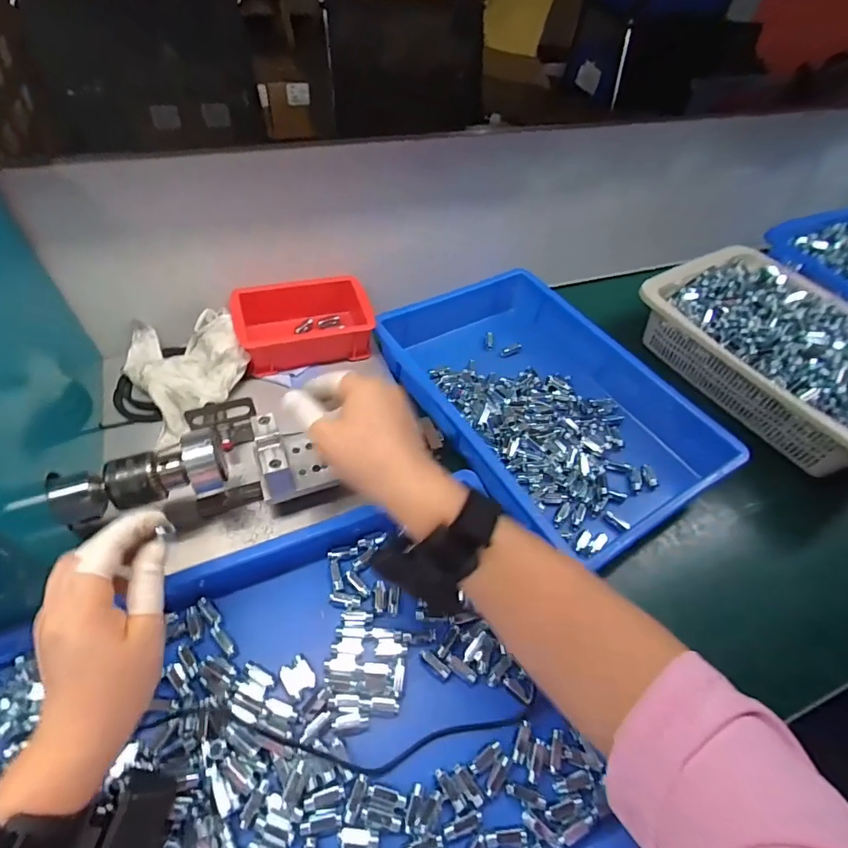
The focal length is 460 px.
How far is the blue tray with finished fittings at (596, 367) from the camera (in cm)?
53.7
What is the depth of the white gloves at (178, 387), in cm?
49.9
